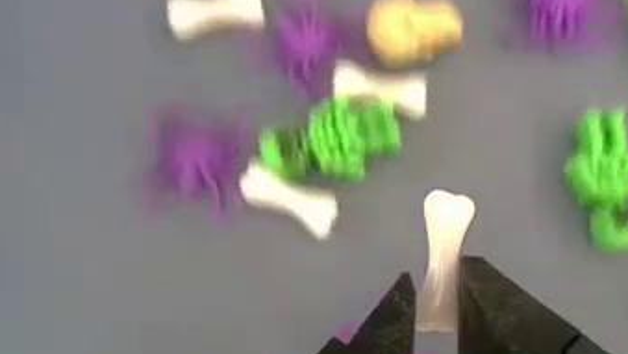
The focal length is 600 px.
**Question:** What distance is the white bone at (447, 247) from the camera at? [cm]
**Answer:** The camera is 10.2 cm from the white bone at (447, 247).

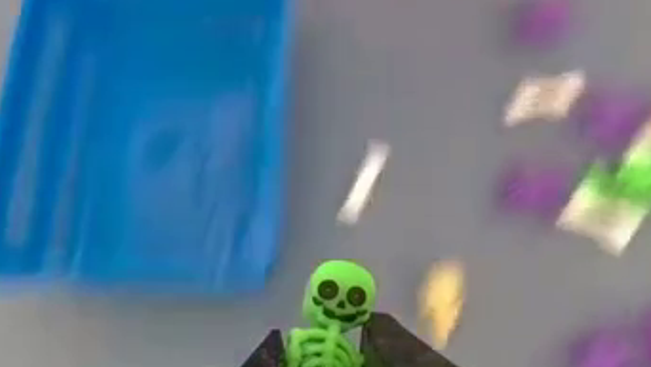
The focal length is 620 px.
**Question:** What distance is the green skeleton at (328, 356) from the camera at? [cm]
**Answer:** The camera is 10.0 cm from the green skeleton at (328, 356).

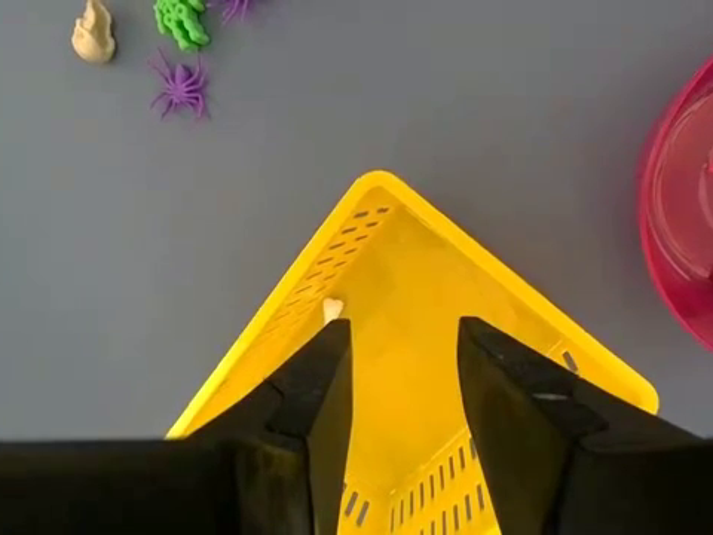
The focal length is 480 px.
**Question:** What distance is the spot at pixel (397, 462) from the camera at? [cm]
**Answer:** The camera is 22.9 cm from the spot at pixel (397, 462).

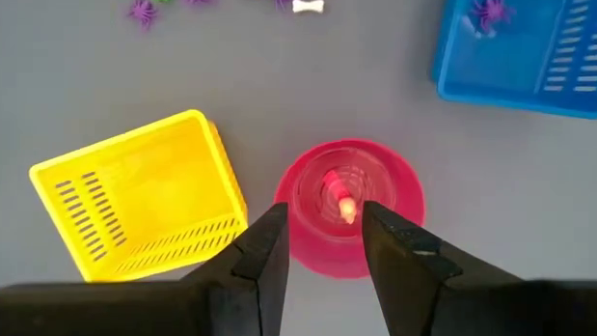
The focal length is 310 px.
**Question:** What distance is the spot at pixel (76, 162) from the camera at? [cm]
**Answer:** The camera is 24.9 cm from the spot at pixel (76, 162).

